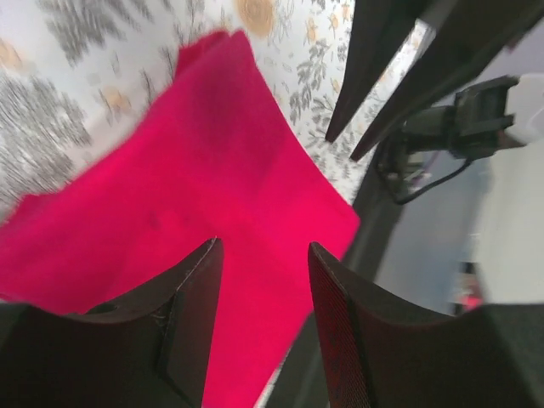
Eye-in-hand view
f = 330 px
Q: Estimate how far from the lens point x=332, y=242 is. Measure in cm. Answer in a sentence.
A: In camera coordinates, point x=332, y=242 has a depth of 32.0 cm.
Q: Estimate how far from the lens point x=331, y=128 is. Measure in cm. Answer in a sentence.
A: In camera coordinates, point x=331, y=128 has a depth of 18.8 cm.
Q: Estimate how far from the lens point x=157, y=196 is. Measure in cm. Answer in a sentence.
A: In camera coordinates, point x=157, y=196 has a depth of 20.3 cm.
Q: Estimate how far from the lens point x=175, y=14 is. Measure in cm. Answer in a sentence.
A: In camera coordinates, point x=175, y=14 has a depth of 23.0 cm.
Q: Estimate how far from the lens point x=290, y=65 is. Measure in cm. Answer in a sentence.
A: In camera coordinates, point x=290, y=65 has a depth of 31.6 cm.
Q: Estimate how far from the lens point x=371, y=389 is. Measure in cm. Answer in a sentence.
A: In camera coordinates, point x=371, y=389 has a depth of 6.5 cm.
